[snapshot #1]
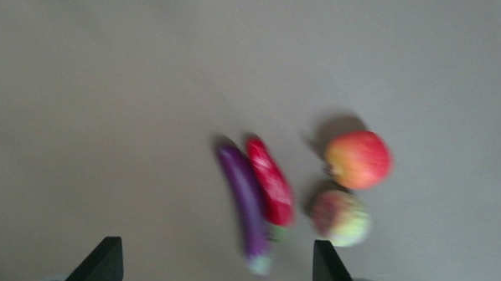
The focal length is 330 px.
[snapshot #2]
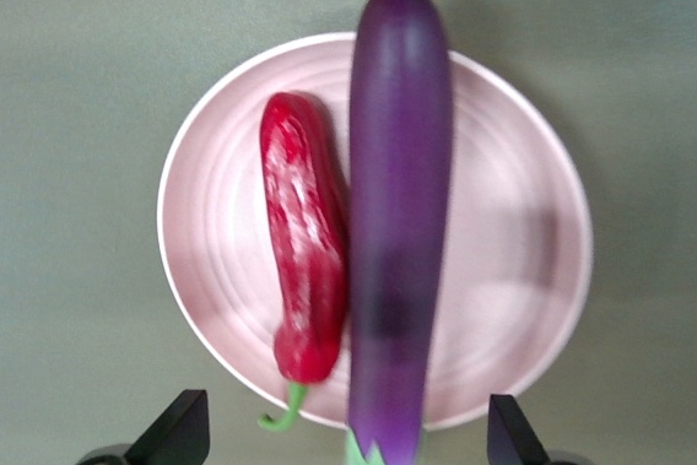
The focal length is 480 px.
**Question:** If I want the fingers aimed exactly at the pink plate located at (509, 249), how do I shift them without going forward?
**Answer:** Move 73 mm right and 53 mm up to align with the pink plate located at (509, 249).

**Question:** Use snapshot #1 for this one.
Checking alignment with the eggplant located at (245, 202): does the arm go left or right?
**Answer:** Pretty sure it's right.

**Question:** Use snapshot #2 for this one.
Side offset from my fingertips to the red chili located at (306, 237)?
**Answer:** Something like 21 mm left.

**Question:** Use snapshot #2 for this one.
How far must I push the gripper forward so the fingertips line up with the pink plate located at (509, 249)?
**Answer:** 68 mm or so.

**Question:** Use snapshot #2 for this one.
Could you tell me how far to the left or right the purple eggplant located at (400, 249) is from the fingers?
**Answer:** Roughly 18 mm right.

